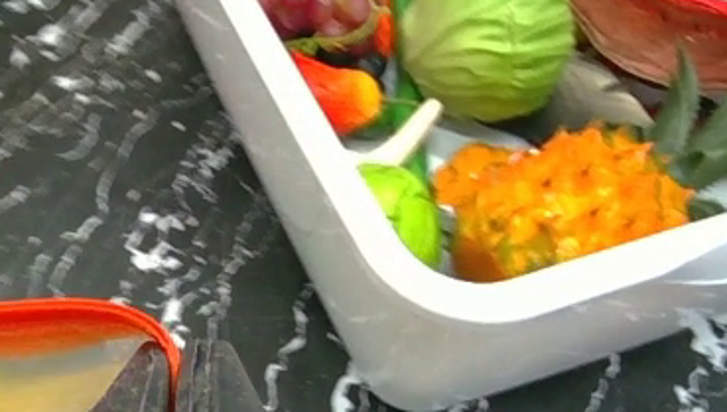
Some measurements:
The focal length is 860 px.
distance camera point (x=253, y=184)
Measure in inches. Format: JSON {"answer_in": 19.9}
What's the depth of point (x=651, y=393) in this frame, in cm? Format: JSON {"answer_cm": 45.7}
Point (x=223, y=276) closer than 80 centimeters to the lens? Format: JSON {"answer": true}
